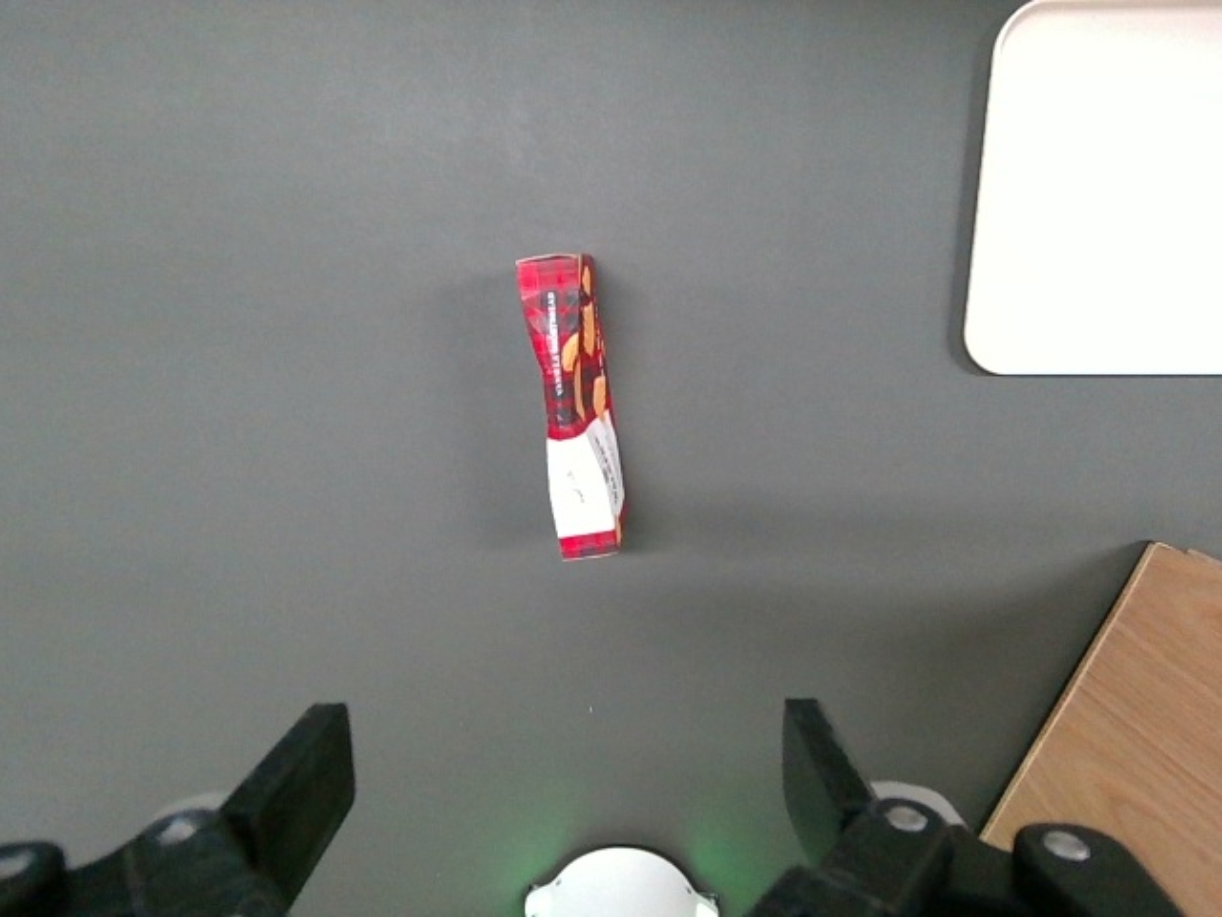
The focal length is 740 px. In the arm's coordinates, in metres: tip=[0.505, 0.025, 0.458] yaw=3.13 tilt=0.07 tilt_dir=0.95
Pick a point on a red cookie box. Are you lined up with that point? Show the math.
Red cookie box: pixel (579, 407)
Spot straight below the gripper: (618, 410)
Offset right in the image ≈ -0.024 m
Offset up in the image ≈ 0.015 m
Image right, in the arm's axes = (cos(yaw), sin(yaw)) = (cos(3.13), sin(3.13)) = (-1.000, 0.012)
Image up, in the arm's axes = (-sin(yaw), cos(yaw)) = (-0.012, -1.000)
Move = offset right × image right + offset up × image up = -0.024 × (-1.000, 0.012) + 0.015 × (-0.012, -1.000) = (0.024, -0.015) m
Target = tip + move = (0.505, 0.025) + (0.024, -0.015) = (0.529, 0.010) m
Distance to move = √(0.024² + (-0.015)²) = 0.028 m
Lined up (within 0.02 m)? 0.028 ≥ 0.02, so no
